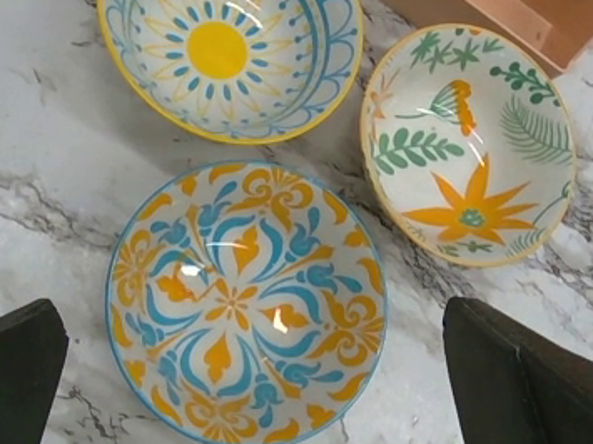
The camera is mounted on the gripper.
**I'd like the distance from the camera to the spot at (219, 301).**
roughly 12.3in

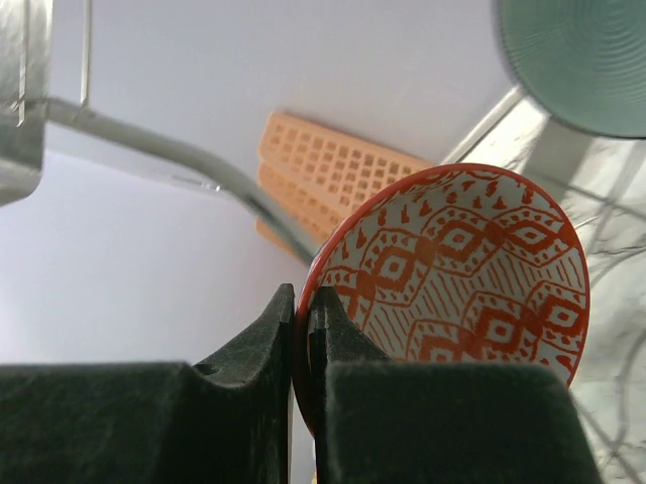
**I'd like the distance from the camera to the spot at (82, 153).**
roughly 34.7in

